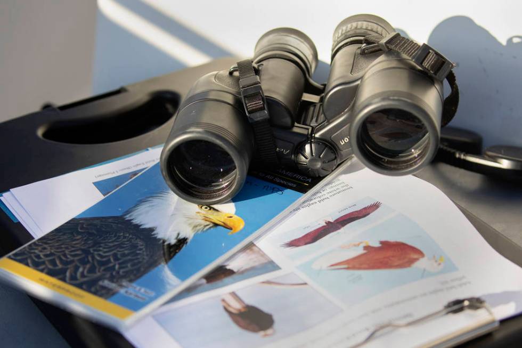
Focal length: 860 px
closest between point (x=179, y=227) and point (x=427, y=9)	point (x=179, y=227)
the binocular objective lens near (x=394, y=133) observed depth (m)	0.506
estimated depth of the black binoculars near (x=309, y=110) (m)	0.563
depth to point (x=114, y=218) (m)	0.522
